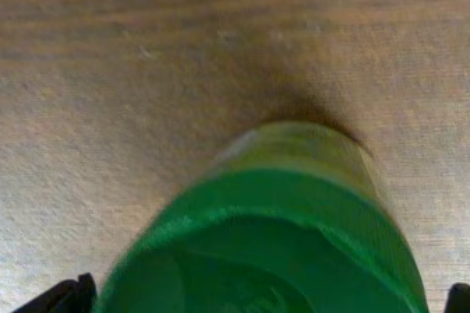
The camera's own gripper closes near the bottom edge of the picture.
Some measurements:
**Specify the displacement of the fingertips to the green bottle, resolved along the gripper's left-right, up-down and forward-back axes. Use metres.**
right by 0.001 m; up by 0.013 m; back by 0.012 m

